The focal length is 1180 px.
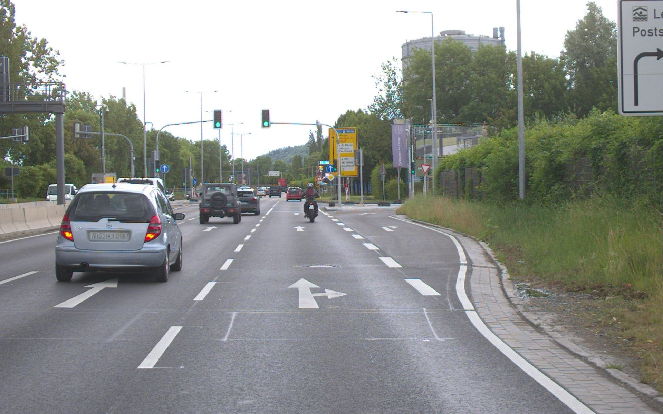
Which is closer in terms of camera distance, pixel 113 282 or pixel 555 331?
pixel 555 331

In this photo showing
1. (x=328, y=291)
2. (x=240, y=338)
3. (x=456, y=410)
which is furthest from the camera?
(x=328, y=291)

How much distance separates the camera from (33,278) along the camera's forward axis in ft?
63.9

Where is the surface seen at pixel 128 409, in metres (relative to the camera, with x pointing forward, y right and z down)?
(8.11, -1.37, 1.41)

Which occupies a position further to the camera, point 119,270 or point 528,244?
point 528,244

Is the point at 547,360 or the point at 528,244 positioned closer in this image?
the point at 547,360

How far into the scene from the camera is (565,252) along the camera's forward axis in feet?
76.2

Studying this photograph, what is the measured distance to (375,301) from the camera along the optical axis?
1591cm

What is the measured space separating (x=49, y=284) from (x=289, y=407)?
10.7 m

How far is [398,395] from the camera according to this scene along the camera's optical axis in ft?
28.3

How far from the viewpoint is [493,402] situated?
8490 millimetres

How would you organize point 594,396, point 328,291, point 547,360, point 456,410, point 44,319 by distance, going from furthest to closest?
point 328,291 → point 44,319 → point 547,360 → point 594,396 → point 456,410

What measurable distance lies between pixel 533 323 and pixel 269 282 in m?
6.42

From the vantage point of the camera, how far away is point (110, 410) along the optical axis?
8104mm

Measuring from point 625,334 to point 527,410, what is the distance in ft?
14.9

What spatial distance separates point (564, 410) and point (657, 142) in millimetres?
20814

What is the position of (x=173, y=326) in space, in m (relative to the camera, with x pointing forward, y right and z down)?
(12.99, -1.71, 1.36)

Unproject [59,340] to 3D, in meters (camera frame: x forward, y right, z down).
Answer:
(11.84, -2.70, 1.37)

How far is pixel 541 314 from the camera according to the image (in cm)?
1447

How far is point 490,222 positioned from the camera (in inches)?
1474

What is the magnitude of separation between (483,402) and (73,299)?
8636 mm

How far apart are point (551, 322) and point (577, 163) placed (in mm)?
20923

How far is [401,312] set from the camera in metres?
14.6
